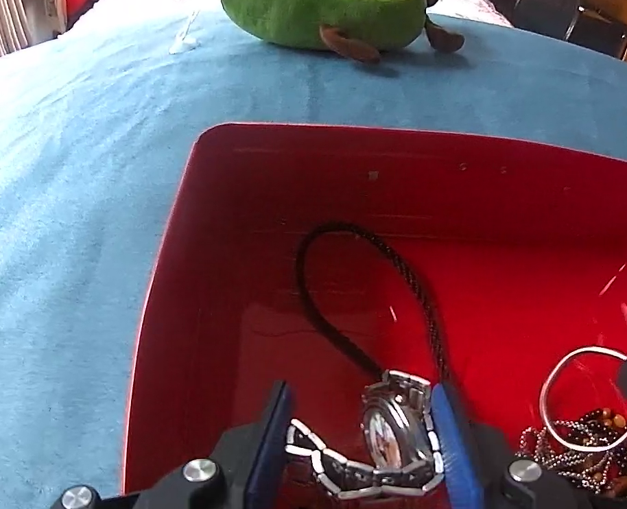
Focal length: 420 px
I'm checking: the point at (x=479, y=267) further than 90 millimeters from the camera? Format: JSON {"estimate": true}
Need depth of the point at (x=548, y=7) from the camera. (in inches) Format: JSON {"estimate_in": 63.1}
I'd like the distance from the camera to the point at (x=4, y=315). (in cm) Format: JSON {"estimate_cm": 18.1}
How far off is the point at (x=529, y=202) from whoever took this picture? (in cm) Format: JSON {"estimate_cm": 19.0}
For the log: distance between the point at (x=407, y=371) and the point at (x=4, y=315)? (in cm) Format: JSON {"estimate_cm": 20.9}
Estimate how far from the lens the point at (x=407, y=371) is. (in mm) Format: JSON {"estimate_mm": 170}
